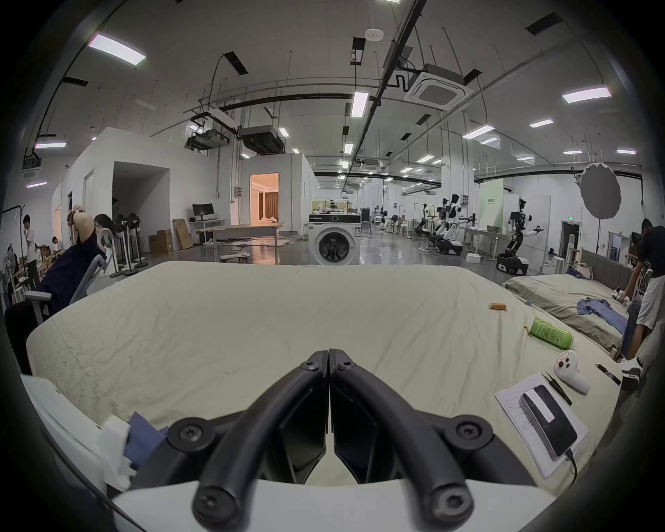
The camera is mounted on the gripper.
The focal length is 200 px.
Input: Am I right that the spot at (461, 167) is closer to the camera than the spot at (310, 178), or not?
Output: yes
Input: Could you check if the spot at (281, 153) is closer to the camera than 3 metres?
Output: no
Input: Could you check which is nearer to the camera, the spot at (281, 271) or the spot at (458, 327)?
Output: the spot at (458, 327)
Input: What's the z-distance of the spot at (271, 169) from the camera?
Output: 6.35 metres
